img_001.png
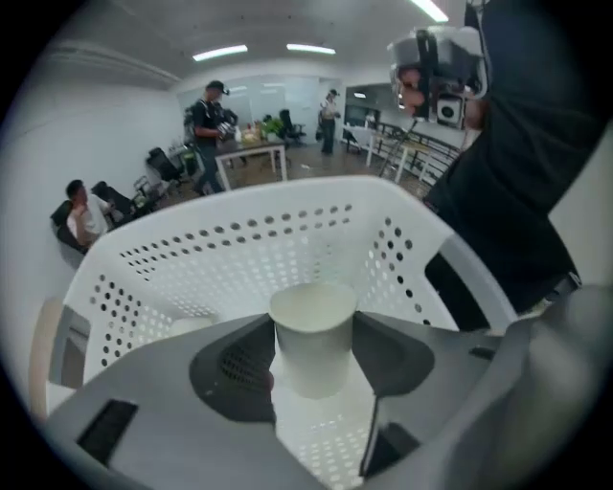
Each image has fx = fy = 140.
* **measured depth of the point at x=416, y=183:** 267 cm
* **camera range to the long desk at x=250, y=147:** 132 cm
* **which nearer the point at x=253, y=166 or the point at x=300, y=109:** the point at x=253, y=166
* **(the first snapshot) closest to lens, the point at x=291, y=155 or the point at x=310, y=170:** the point at x=310, y=170
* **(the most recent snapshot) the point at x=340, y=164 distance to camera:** 314 cm
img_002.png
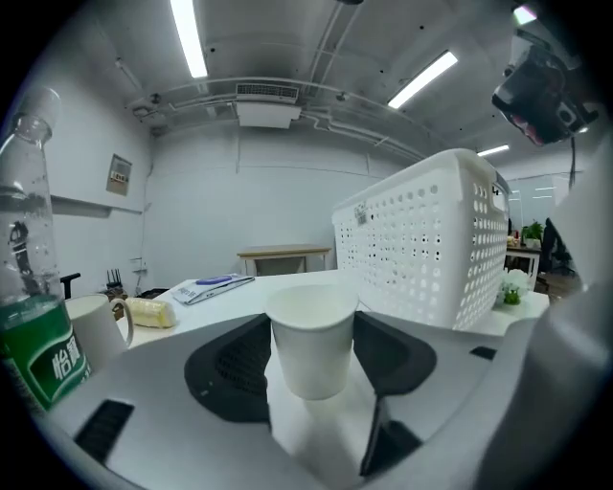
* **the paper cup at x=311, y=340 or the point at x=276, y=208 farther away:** the point at x=276, y=208
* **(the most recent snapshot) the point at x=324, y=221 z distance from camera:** 265 cm
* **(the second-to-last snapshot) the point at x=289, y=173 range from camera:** 270 cm
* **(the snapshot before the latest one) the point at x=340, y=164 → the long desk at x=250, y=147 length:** 243 cm
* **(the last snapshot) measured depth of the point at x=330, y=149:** 262 cm
